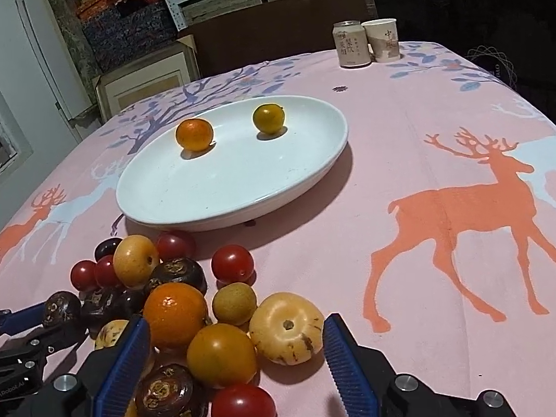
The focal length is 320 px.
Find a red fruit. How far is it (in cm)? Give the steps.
Position in the image: (231, 260)
Endpoints: (211, 265), (253, 261)
Size in the image = √((253 − 211)² + (265 − 261)²) = 42 px
Physical size ≈ 3.0 cm
Depth = focal length × physical size / size in the image = 320 × 3.0 / 42 = 22.9 cm
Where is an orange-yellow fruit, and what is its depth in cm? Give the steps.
Position in the image: (193, 135)
Endpoints: (175, 135), (213, 135)
Size in the image = 213 − 175 = 38 px
Physical size ≈ 4.7 cm
Depth = focal length × physical size / size in the image = 320 × 4.7 / 38 = 39.6 cm
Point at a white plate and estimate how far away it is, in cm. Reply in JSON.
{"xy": [245, 177], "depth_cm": 32.4}
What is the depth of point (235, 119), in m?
0.423
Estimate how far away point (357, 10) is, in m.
1.065
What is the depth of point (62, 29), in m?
1.340
